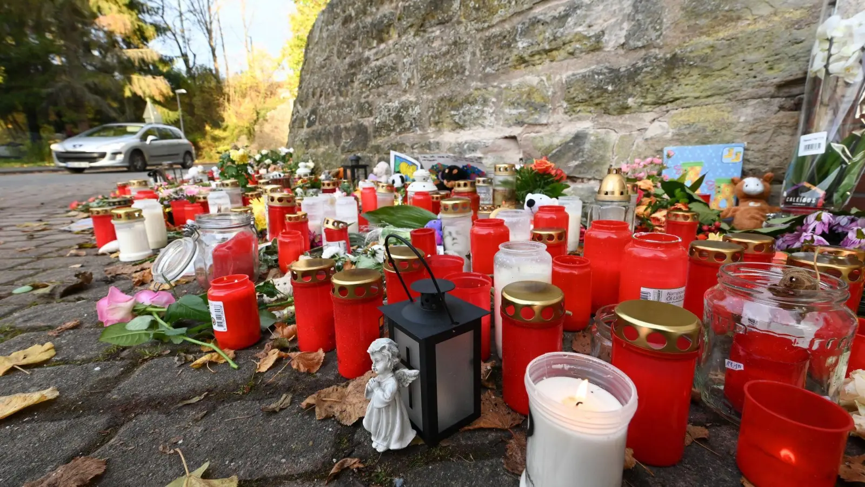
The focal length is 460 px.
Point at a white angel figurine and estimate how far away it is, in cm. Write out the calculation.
Position in the image: (387, 397)
Edge pixels: (385, 338), (390, 449)
Size in the image = √((390 − 385)² + (449 − 338)²) = 111 px
Real size ≈ 8.7 cm
Depth = focal length × real size / size in the image = 460 × 8.7 / 111 = 36.1 cm
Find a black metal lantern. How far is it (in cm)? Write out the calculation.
Position in the image: (438, 354)
Edge pixels: (403, 238), (450, 434)
Size in the image = √((450 − 403)² + (434 − 238)²) = 202 px
Real size ≈ 16.7 cm
Depth = focal length × real size / size in the image = 460 × 16.7 / 202 = 38.0 cm
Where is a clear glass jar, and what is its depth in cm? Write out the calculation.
Position in the image: (772, 334)
Edge pixels: (698, 360), (852, 313)
Size in the image = √((852 − 698)² + (360 − 313)²) = 161 px
Real size ≈ 13.2 cm
Depth = focal length × real size / size in the image = 460 × 13.2 / 161 = 37.7 cm
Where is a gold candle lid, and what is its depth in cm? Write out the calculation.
Position in the image: (657, 327)
Edge pixels: (616, 315), (699, 336)
Size in the image = √((699 − 616)² + (336 − 315)²) = 86 px
Real size ≈ 6.1 cm
Depth = focal length × real size / size in the image = 460 × 6.1 / 86 = 32.6 cm
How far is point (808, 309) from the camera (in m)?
0.358
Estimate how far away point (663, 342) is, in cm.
32.3
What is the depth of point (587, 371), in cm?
34.3
